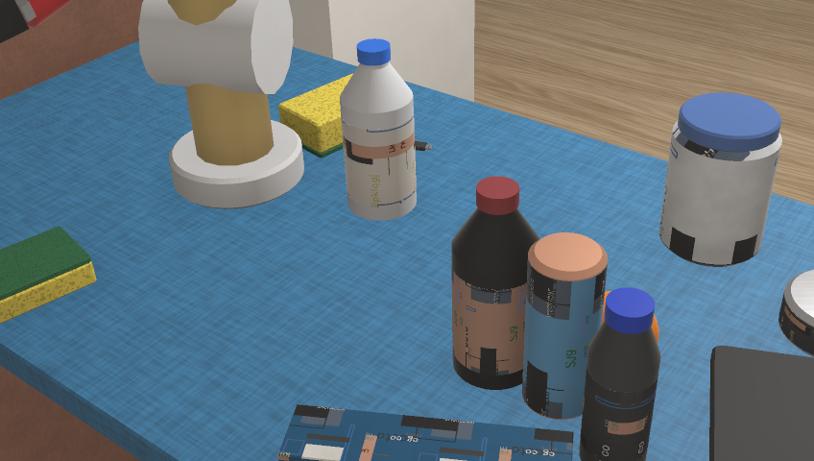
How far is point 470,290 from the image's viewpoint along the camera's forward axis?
0.700m

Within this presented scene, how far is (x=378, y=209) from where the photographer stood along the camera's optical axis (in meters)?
0.935

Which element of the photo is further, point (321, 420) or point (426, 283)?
point (426, 283)

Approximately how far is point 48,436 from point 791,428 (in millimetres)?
1090

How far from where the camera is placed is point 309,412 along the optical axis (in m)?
0.678

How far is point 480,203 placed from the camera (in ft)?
2.229

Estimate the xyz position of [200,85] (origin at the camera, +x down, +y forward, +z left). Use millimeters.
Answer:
(-135, 925, 194)

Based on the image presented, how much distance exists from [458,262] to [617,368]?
0.462 ft

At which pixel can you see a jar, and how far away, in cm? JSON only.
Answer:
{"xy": [720, 179], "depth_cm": 80.8}

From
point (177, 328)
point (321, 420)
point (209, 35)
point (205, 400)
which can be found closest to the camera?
point (321, 420)

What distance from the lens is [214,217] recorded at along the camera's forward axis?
95.6 cm

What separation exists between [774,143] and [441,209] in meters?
0.309

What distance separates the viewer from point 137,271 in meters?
0.887

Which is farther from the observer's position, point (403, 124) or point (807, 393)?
point (403, 124)

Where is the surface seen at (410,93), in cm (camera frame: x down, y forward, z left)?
(-12.5, 90.1, -0.3)

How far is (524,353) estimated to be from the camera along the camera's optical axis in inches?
27.85

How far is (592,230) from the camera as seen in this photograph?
91.6 centimetres

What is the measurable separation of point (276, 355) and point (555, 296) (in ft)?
0.816
